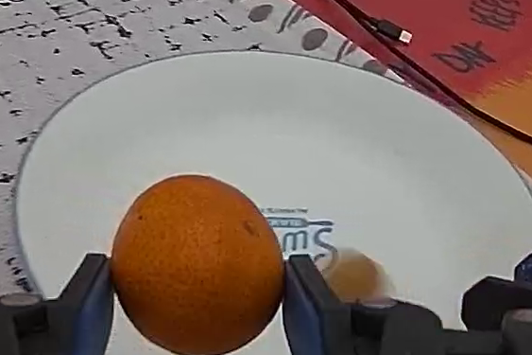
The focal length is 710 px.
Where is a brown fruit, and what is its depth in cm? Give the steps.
Location: (196, 259)
Edge pixels: (127, 313), (265, 220)
Apparent size = sqrt((265 - 127)^2 + (313 - 220)^2) = 166 px
Physical size ≈ 3.3 cm
Distance from the camera = focal length * physical size / apparent size = 710 * 3.3 / 166 = 14.1 cm
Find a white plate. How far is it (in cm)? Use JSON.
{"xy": [348, 157], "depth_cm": 32.5}
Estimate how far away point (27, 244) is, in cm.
22.6
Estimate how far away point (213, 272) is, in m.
0.131
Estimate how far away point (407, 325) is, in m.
0.095
